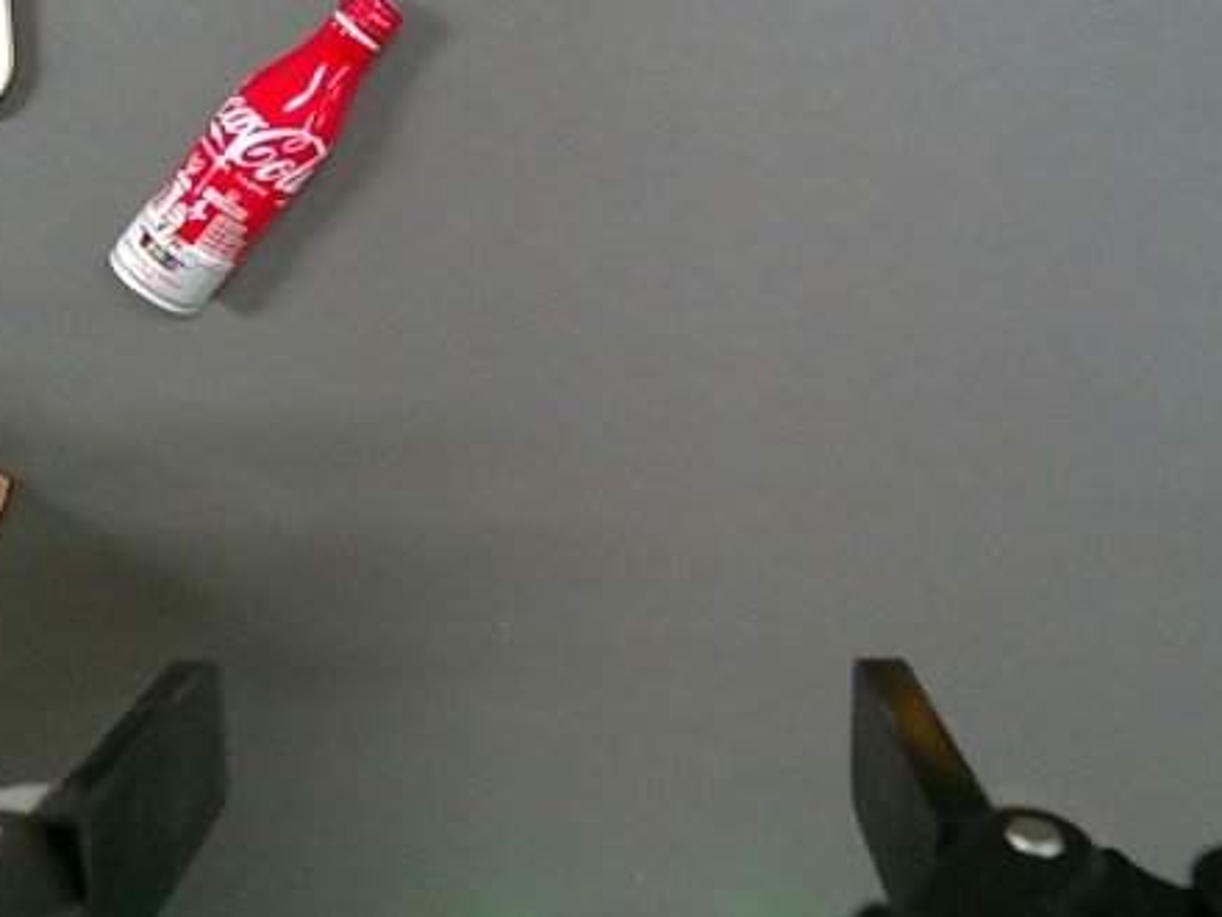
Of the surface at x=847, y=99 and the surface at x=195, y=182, the surface at x=195, y=182 is higher.
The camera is 56.7 cm above the work surface.
